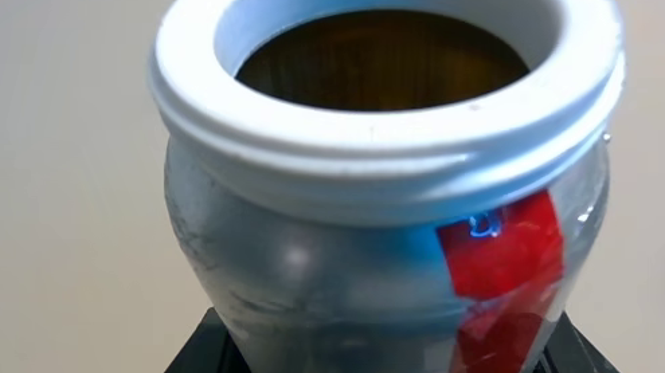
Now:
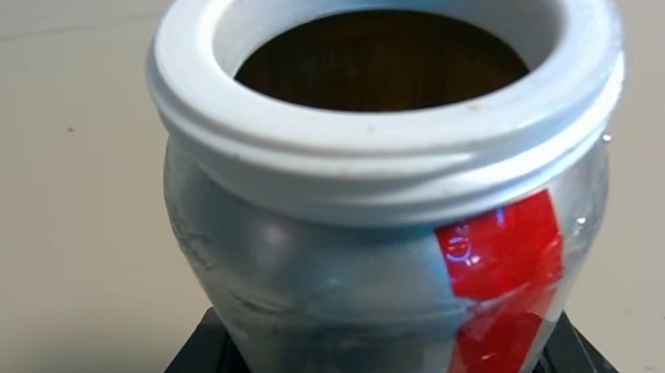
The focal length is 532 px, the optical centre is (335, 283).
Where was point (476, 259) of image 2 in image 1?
moved
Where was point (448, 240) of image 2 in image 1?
moved
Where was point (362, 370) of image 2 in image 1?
on the gripper
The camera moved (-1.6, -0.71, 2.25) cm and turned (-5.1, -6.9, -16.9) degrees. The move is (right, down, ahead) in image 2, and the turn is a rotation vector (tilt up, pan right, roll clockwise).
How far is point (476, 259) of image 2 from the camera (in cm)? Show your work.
Same point in image 1: it moved, so can't triangulate
Estimated depth ≈ 5.6 cm
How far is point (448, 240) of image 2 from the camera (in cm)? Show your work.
Same point in image 1: it moved, so can't triangulate
Estimated depth ≈ 5.5 cm
